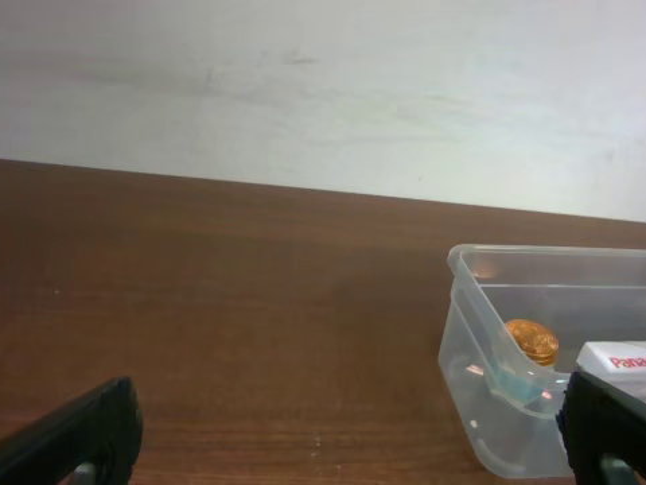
the box at (615, 295) L/R of the gripper ... right
fingertip advance needed to reach the box at (615, 295) (mm) ... 243
